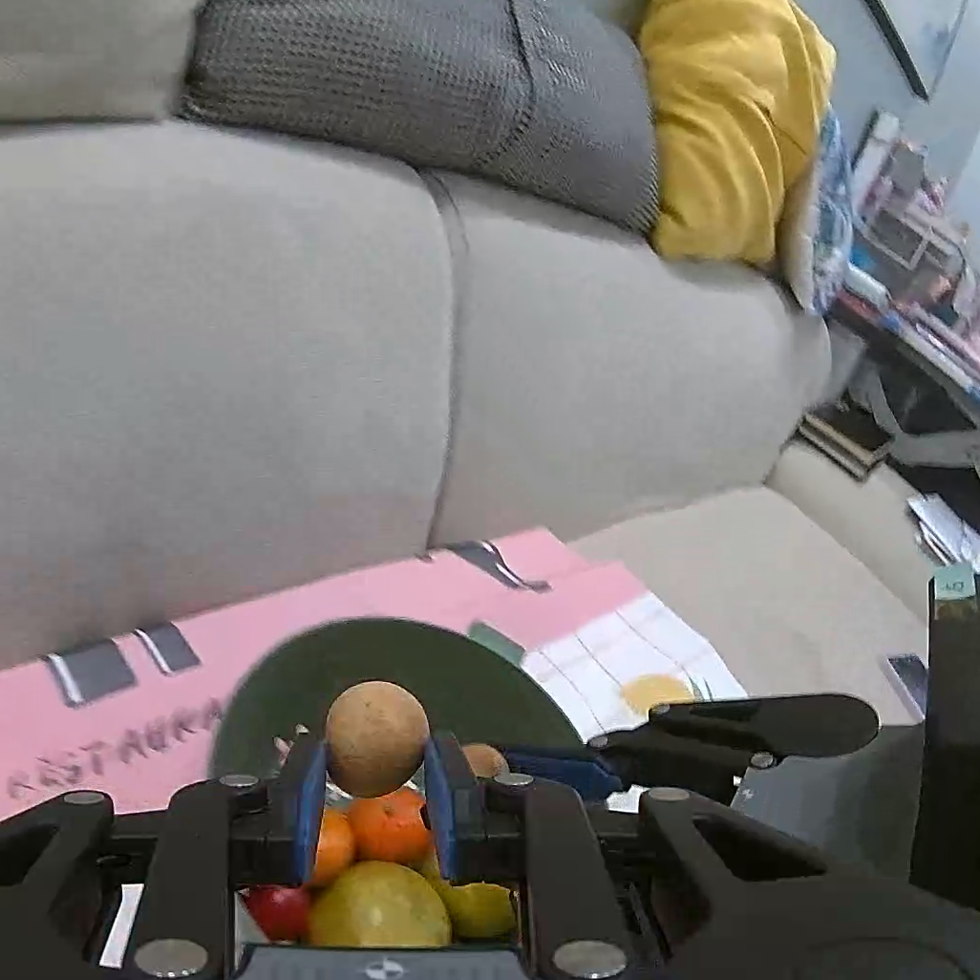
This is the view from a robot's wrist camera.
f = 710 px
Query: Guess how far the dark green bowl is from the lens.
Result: Looks like 339mm.
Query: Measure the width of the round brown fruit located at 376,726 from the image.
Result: Somewhere near 20mm.
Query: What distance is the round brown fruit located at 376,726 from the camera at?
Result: Approximately 140mm.
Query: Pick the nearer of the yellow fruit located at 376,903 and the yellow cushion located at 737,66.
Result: The yellow fruit is closer.
